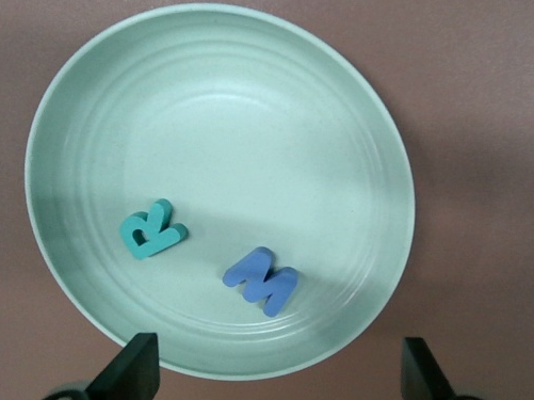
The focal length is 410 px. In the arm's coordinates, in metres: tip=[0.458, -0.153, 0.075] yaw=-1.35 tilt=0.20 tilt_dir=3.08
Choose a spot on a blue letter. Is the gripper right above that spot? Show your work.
Blue letter: pixel (263, 281)
Where the gripper would land: (295, 276)
Gap right in the image ≈ -0.018 m
Gap up in the image ≈ -0.004 m
Image right, in the arm's axes = (cos(yaw), sin(yaw)) = (cos(-1.35), sin(-1.35)) = (0.219, -0.976)
Image up, in the arm's axes = (-sin(yaw), cos(yaw)) = (0.976, 0.219)
Move = gap right × image right + gap up × image up = -0.018 × (0.219, -0.976) + (-0.004) × (0.976, 0.219) = (-0.008, 0.017) m
New position = tip + move = (0.458, -0.153) + (-0.008, 0.017) = (0.450, -0.136) m
Length of the move = √((-0.008)² + 0.017²) = 0.019 m
Lined up (within 0.02 m)? 0.019 < 0.02, so yes
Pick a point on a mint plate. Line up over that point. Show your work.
Mint plate: pixel (219, 111)
Where the gripper would land: (295, 276)
Gap right in the image ≈ -0.038 m
Gap up in the image ≈ 0.092 m
Image right, in the arm's axes = (cos(yaw), sin(yaw)) = (cos(-1.35), sin(-1.35)) = (0.219, -0.976)
Image up, in the arm's axes = (-sin(yaw), cos(yaw)) = (0.976, 0.219)
Move = gap right × image right + gap up × image up = -0.038 × (0.219, -0.976) + 0.092 × (0.976, 0.219) = (0.081, 0.057) m
New position = tip + move = (0.458, -0.153) + (0.081, 0.057) = (0.539, -0.096) m
Length of the move = √(0.081² + 0.057²) = 0.099 m
Already lined up (within 0.02 m)? 0.099 ≥ 0.02, so no
